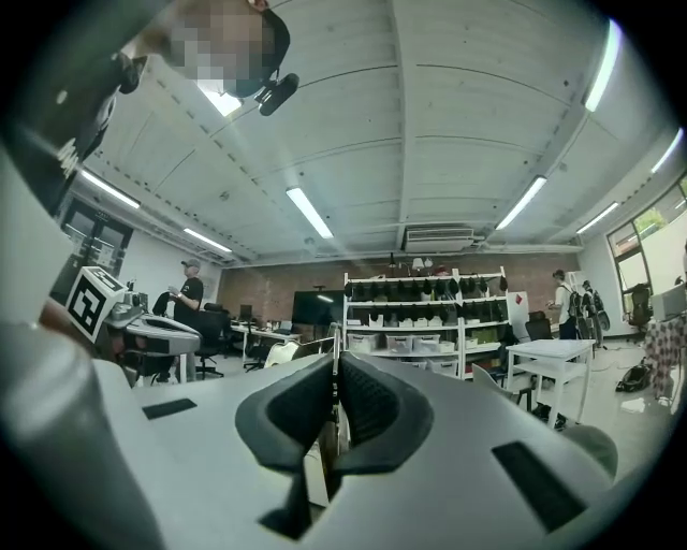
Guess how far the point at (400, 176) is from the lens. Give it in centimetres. 186.7 cm.
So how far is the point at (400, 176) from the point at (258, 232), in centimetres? 305.4 cm.
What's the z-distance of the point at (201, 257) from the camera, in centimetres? 418.0 cm.
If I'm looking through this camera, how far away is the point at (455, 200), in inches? 83.9 in.
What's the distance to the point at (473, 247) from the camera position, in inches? 115.0 in.
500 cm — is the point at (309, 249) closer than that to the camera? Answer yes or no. Yes.
